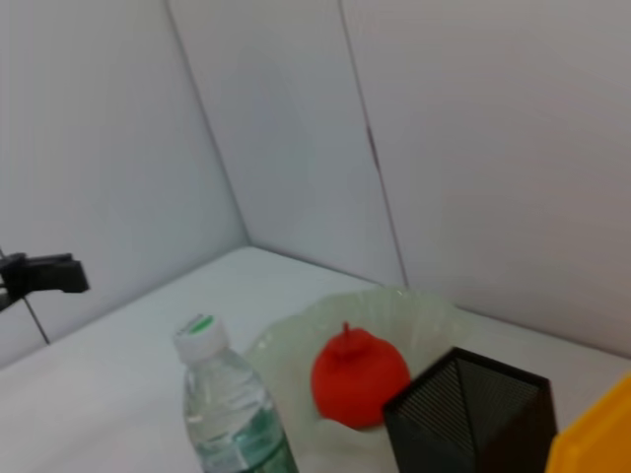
### In this picture, how far from the camera is the pen holder located at (473, 414)?
About 16.0 inches.

### What depth does the camera see the surface at (1, 156) at?
About 30.9 inches.

### In this picture, how far from the camera is the orange located at (358, 376)?
About 19.6 inches.

### Distance of the surface at (521, 383) from the lens?
About 14.2 inches.

### How far away from the viewer does the surface at (245, 356) sit?
About 22.6 inches.

### Tell me how far into the scene the surface at (104, 129) sits, measured from the camera.
About 33.6 inches.

### Guess how far the surface at (258, 292) is from the lens.
About 32.4 inches.

### For the log: distance between the pen holder located at (473, 414) and the orange located at (358, 376)?
About 4.6 inches.

